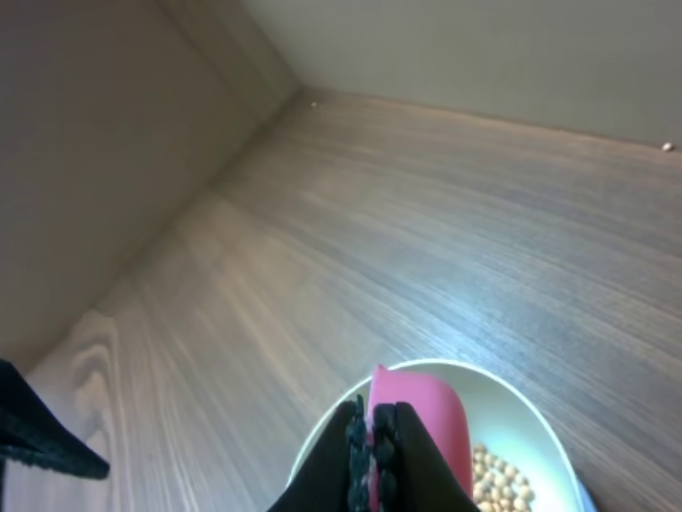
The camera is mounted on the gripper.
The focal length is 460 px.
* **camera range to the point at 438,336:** 39.9 centimeters
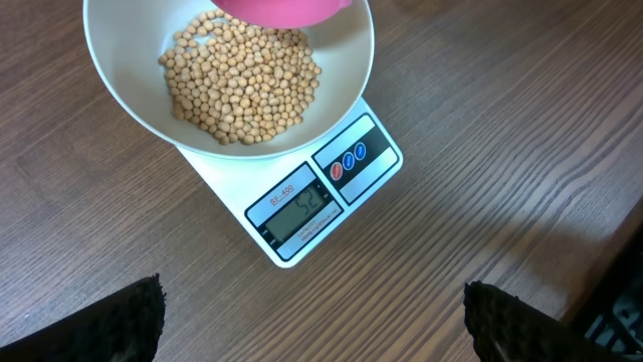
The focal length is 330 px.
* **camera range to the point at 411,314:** 30.3 centimeters
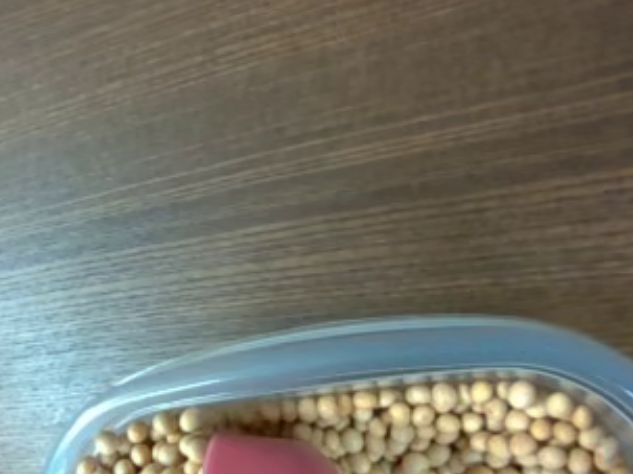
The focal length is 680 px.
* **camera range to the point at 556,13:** 23.0 centimeters
